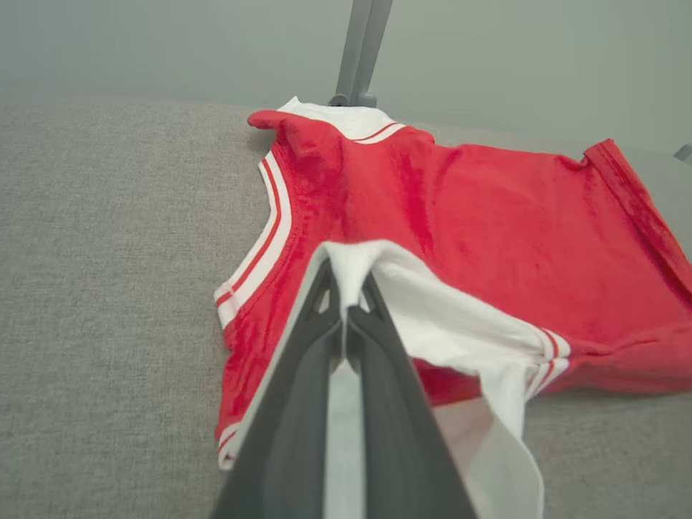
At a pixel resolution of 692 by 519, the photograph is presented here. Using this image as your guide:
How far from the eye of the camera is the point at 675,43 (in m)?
0.696

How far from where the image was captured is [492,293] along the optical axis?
0.801ft

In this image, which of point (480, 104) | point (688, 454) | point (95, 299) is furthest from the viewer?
point (480, 104)

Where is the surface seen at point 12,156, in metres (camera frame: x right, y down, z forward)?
(-0.243, -0.075, 0.237)

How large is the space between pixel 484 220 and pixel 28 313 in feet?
0.996

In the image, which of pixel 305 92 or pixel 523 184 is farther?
pixel 305 92

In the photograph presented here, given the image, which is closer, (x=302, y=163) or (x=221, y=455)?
(x=221, y=455)

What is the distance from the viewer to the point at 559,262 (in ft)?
0.911

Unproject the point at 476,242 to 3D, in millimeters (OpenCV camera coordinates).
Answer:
(98, -13, 267)

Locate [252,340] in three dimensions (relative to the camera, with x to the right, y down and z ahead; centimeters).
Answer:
(-4.9, 4.3, 18.6)

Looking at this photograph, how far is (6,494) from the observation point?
0.440ft

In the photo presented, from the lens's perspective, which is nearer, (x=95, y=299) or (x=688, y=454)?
(x=95, y=299)

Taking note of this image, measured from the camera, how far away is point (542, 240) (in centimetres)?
28.6

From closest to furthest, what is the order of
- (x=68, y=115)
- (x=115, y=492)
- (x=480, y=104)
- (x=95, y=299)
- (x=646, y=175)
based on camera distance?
(x=115, y=492) → (x=95, y=299) → (x=68, y=115) → (x=646, y=175) → (x=480, y=104)

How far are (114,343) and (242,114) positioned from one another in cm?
24.2

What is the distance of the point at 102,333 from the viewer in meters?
0.177

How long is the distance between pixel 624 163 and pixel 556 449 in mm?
285

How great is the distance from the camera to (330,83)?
2.086ft

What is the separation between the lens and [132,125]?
28.7 cm

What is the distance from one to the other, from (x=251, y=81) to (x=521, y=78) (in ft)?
1.759

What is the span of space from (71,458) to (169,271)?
10.1 centimetres

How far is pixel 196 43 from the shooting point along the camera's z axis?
0.537 m

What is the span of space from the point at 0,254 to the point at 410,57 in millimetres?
664
